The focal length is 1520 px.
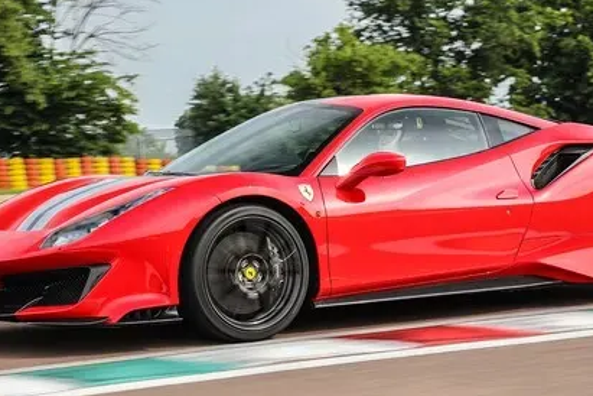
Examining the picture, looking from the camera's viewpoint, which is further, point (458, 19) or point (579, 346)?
point (458, 19)

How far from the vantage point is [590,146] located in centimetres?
868

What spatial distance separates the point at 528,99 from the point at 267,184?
52.8 meters

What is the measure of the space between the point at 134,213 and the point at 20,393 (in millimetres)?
1306

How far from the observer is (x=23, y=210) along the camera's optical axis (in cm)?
776

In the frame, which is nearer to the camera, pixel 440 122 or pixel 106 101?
pixel 440 122

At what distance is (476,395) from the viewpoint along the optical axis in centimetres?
597

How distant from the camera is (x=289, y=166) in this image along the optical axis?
307 inches

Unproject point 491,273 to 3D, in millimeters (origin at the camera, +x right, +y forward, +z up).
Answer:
(1057, 8232, -411)

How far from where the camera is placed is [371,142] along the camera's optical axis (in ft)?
26.2

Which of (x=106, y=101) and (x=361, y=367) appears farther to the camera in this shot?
(x=106, y=101)

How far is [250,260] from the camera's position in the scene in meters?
7.45

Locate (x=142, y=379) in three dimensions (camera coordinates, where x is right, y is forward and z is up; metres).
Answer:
(-0.66, 6.51, -0.77)

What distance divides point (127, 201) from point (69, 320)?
2.12ft

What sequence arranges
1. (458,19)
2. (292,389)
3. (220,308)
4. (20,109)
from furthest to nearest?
(458,19)
(20,109)
(220,308)
(292,389)

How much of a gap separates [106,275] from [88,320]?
0.23 metres

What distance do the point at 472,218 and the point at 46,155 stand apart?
91.7 feet

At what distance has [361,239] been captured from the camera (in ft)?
25.3

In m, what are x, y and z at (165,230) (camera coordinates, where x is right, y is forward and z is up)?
(-0.62, 7.21, -0.15)

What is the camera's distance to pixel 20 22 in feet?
116

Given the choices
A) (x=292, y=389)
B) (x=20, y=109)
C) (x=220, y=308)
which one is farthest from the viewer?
(x=20, y=109)

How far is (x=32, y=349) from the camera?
7.54m

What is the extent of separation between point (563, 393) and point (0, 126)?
29.9 metres
